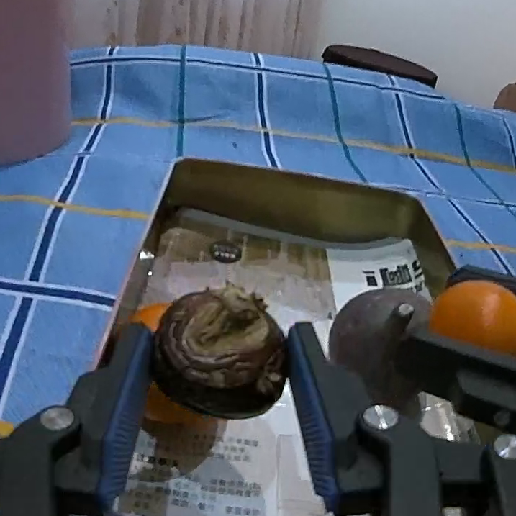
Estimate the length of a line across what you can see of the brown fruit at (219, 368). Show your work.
Real span ~ 3.5 cm
Endpoints: (219, 288), (219, 418)
Span in the image = 418 - 288 = 130 px
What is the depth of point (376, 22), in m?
2.31
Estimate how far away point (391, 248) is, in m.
0.26
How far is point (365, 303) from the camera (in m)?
0.16
